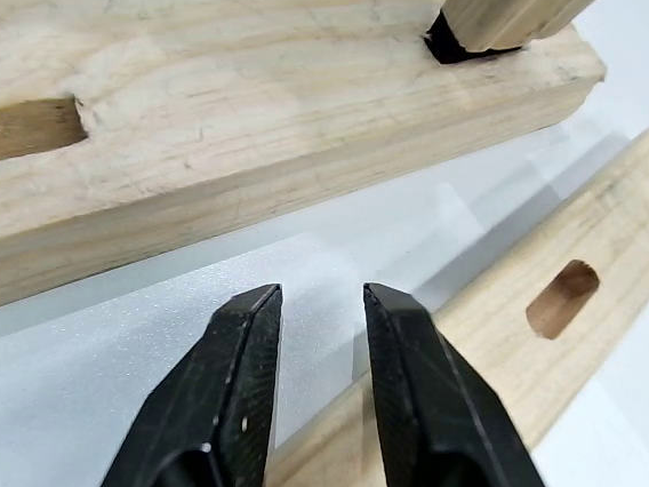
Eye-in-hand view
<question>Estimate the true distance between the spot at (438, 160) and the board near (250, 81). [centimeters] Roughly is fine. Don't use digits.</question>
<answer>eight centimetres</answer>
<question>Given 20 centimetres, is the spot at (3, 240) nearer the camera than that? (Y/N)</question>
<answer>Y</answer>
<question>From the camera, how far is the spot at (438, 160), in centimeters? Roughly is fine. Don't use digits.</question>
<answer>fourteen centimetres</answer>
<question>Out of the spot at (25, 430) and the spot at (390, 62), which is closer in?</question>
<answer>the spot at (25, 430)</answer>
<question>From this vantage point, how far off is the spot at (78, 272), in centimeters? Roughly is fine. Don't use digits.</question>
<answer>ten centimetres</answer>
